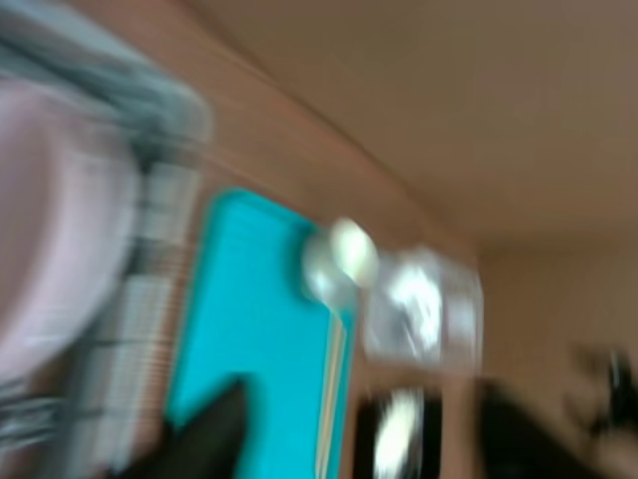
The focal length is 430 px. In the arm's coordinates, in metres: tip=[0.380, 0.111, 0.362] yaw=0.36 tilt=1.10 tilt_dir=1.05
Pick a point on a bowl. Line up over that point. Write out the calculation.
Bowl: at (19, 253)
Spot straight below the gripper: (2, 339)
Gap right in the picture ≈ 0.014 m
Gap up in the picture ≈ 0.045 m
Picture right, in the arm's axes = (cos(yaw), sin(yaw)) = (cos(0.36), sin(0.36)) = (0.936, 0.352)
Picture up, in the arm's axes = (-sin(yaw), cos(yaw)) = (-0.352, 0.936)
Move = gap right × picture right + gap up × picture up = 0.014 × (0.936, 0.352) + 0.045 × (-0.352, 0.936) = (-0.003, 0.047) m
Goal = tip + move = (0.380, 0.111) + (-0.003, 0.047) = (0.377, 0.158) m
Length of the move = √((-0.003)² + 0.047²) = 0.047 m
Lined up to begin with (within 0.02 m)? 0.047 ≥ 0.02, so no
